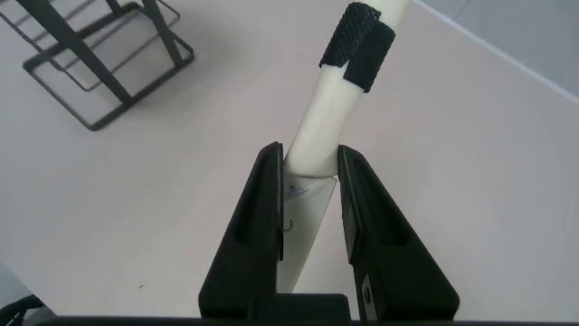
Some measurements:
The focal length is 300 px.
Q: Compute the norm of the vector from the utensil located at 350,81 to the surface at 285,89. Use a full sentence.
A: The distance separating the utensil located at 350,81 and the surface at 285,89 is roughly 11.8 inches.
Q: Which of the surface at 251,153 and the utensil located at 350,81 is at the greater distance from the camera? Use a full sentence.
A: Ranking the surface at 251,153 and the utensil located at 350,81 by depth, the farther comes out as the surface at 251,153.
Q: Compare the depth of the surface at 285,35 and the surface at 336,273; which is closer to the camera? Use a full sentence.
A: Weighing the surface at 285,35 against the surface at 336,273 for camera distance, the nearer is the surface at 336,273.
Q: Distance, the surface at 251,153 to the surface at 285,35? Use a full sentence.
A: Taking depth into account, the surface at 251,153 and the surface at 285,35 are 7.9 inches apart.
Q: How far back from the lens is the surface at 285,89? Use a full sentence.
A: The camera's distance to the surface at 285,89 comes out to 15.5 inches.
